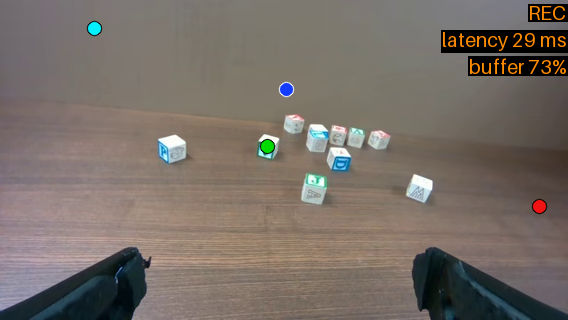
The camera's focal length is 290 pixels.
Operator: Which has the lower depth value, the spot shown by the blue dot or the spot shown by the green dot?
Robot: The spot shown by the green dot, I think.
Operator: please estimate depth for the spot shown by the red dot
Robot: Roughly 51.3 cm.
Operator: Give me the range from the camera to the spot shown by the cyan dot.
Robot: Looks like 48.7 cm.
